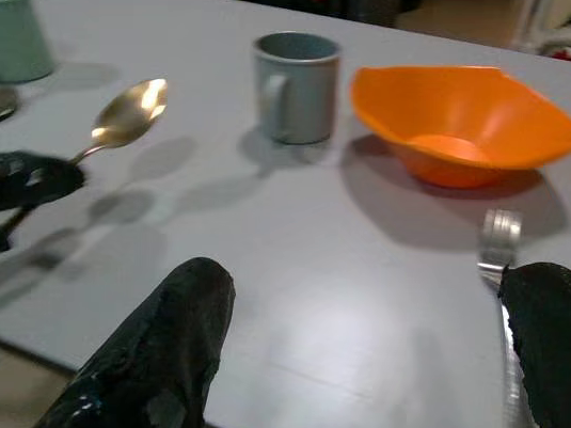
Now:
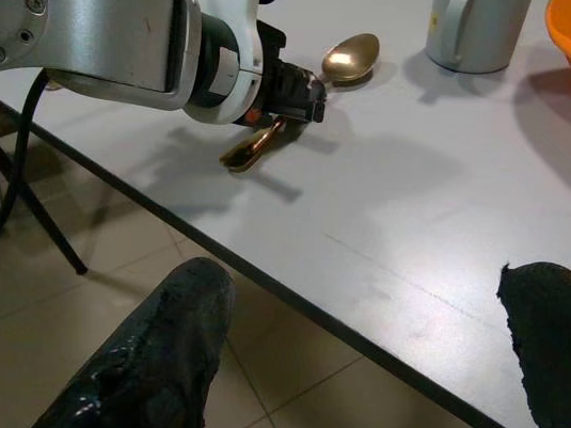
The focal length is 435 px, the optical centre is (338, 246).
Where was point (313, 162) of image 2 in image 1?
[154, 251]
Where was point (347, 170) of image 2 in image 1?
[189, 253]
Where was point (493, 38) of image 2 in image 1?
[313, 114]
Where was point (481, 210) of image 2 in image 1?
[319, 273]
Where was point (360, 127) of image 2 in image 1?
[200, 208]
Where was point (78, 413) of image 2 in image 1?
on the gripper
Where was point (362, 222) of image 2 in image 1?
hidden
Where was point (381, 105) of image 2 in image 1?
[219, 183]
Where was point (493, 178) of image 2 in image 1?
[327, 241]
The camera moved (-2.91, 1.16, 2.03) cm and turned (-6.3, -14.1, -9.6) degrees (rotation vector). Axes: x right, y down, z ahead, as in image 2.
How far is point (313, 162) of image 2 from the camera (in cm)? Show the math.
Match in image 1: (154, 251)
Lens distortion: small
With the camera's turn undone = (154, 251) rotated by (6.3, 14.1, 9.6) degrees = (275, 184)
Disparity in x = 275 - 313 = -38 px
Pixels from centre = 275 - 338 = -63 px
Depth = (focal length * move right - pixels from centre * move ahead) / disparity = (435 * (-2.91) - (-63) * 2.03) / (-38) = (-1265.85 - (-127.89)) / (-38) = -1137.96 / (-38) = 29.9 cm
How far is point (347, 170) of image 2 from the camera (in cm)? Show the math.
Match in image 1: (189, 253)
Lens distortion: small
With the camera's turn undone = (189, 253) rotated by (6.3, 14.1, 9.6) degrees = (305, 191)
Disparity in x = 305 - 347 = -42 px
Pixels from centre = 305 - 338 = -33 px
Depth = (focal length * move right - pixels from centre * move ahead) / disparity = (435 * (-2.91) - (-33) * 2.03) / (-42) = (-1265.85 - (-66.99)) / (-42) = -1198.86 / (-42) = 28.5 cm
